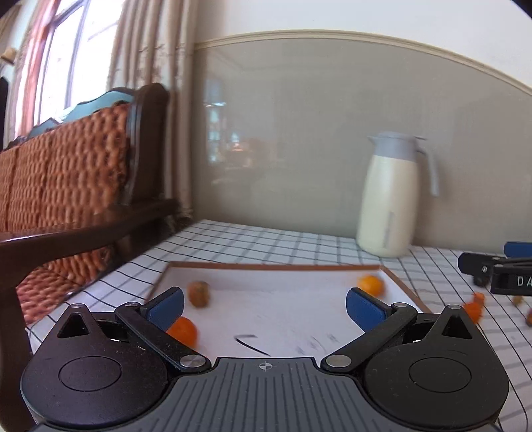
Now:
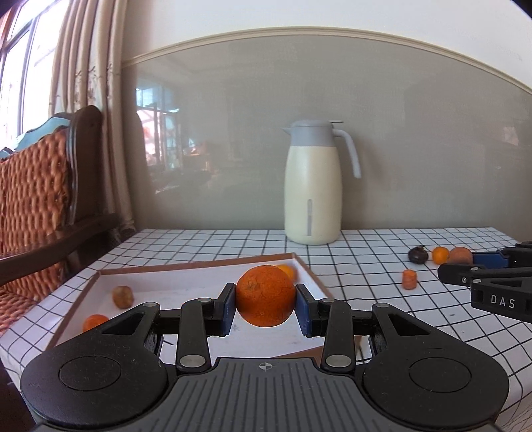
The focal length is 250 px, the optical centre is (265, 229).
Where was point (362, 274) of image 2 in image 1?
[437, 293]
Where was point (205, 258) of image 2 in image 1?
[281, 260]
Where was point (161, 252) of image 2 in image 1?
[229, 247]
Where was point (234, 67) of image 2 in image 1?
[317, 66]
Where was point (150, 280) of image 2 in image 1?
[231, 278]
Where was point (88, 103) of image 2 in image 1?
[153, 80]
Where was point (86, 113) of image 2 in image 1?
[153, 90]
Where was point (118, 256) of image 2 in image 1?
[179, 245]
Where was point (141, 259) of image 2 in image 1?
[207, 252]
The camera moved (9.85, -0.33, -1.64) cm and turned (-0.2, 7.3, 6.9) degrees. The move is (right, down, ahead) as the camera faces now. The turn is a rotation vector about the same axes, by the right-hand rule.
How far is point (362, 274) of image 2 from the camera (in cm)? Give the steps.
Same point in image 1: (437, 293)
Lens distortion: too large to triangulate
Depth: about 41.3 cm
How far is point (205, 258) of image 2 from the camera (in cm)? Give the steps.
Same point in image 1: (281, 260)
Lens distortion: small
With the camera's turn undone = (281, 260) rotated by (0.2, -7.3, -6.9) degrees = (253, 259)
Parallax in x = 253 - 205 = 48 px
Pixels from centre = 253 - 265 = -12 px
Depth = (focal length * move right - pixels from centre * move ahead) / parallax = (250 * 9.85 - (-12) * (-1.64)) / 48 = (2462.5 - 19.68) / 48 = 2442.82 / 48 = 50.9 cm
